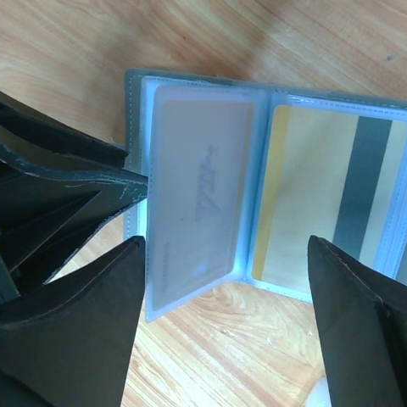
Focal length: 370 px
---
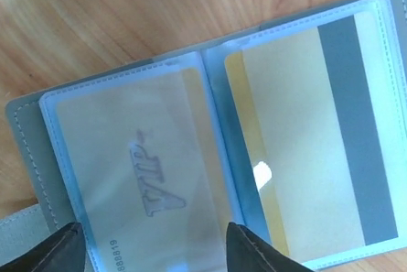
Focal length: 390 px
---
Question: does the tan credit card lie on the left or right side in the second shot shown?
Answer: left

